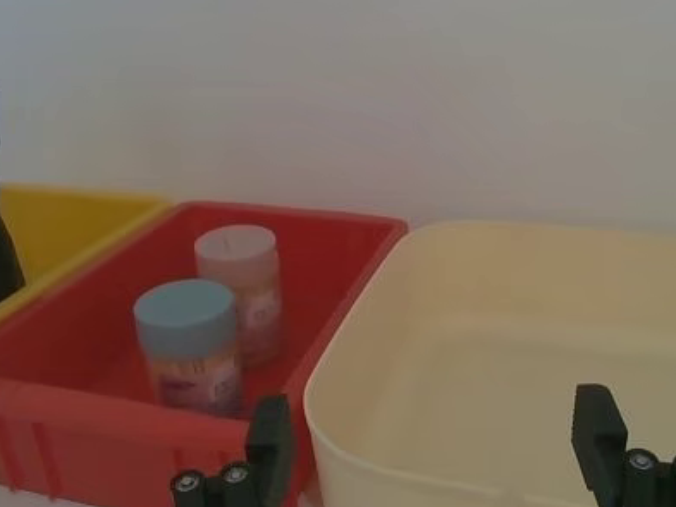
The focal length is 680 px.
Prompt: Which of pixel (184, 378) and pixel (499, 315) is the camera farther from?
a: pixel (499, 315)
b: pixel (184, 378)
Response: a

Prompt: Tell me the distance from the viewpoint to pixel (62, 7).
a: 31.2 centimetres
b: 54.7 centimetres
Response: b

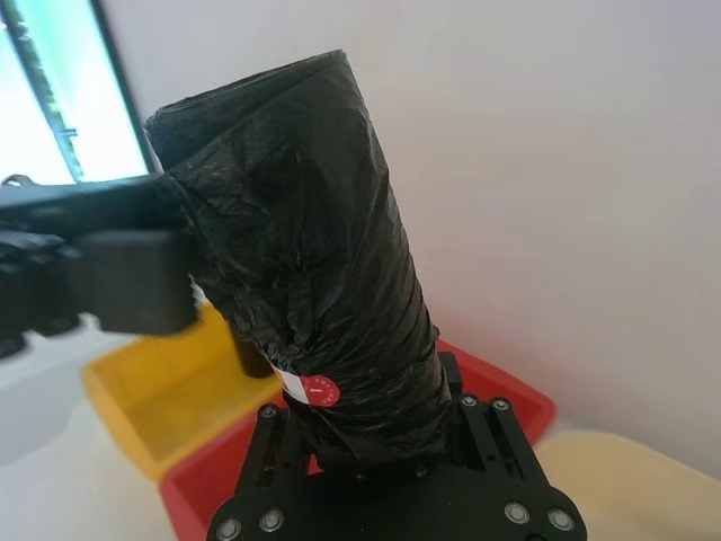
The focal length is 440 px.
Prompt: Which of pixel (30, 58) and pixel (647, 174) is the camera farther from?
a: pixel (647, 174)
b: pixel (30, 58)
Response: b

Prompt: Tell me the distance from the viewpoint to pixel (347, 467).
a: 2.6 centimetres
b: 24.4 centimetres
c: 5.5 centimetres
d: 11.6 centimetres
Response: d

